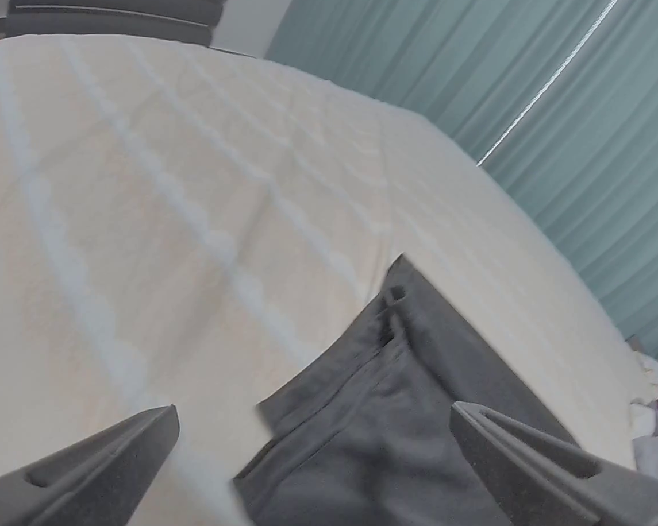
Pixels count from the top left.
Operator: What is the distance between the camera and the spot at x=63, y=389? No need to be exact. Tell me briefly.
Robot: Around 83 mm.
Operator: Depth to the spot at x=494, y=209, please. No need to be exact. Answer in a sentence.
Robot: The camera is 687 mm from the spot at x=494, y=209.
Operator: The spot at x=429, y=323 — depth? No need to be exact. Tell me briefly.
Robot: About 217 mm.
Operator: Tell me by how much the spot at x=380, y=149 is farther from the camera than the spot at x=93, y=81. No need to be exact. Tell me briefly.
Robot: Just about 254 mm.
